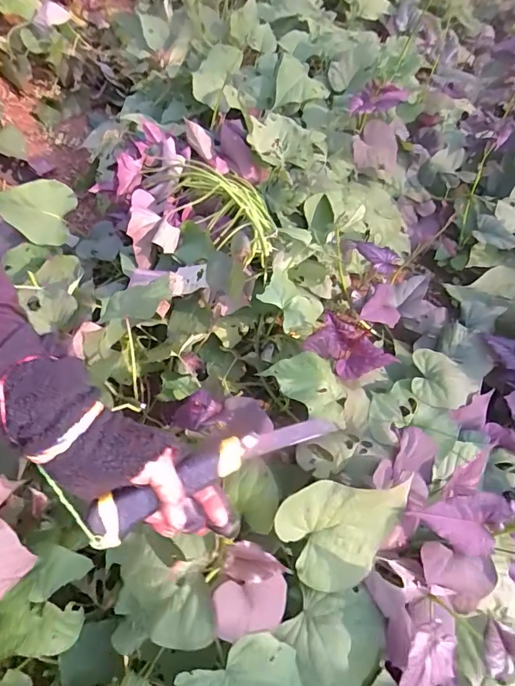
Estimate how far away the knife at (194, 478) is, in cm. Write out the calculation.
Opposite edges: (108, 548), (311, 419)
True span parallel to the image plane ~ 20.0 cm
Span in the image = sqrt((311 - 108)**2 + (548 - 419)**2) = 241 px
Focal length ~ 450 px
Depth = focal length * true span / span in the image = 450 * 20.0 / 241 = 37.3 cm
